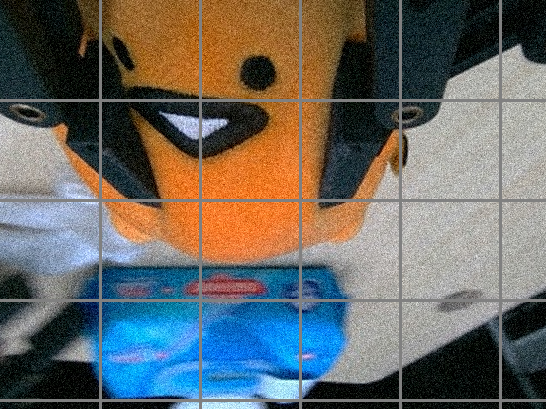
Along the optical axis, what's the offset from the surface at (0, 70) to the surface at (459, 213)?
roughly 24.0 cm
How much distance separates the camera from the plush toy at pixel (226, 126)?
roughly 8.1 cm
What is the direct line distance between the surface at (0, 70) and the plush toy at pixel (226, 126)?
roughly 4.0 cm
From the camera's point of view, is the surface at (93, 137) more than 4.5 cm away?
yes
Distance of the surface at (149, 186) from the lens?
roughly 9.0 cm
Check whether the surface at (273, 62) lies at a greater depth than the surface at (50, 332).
no
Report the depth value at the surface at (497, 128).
roughly 23.7 cm
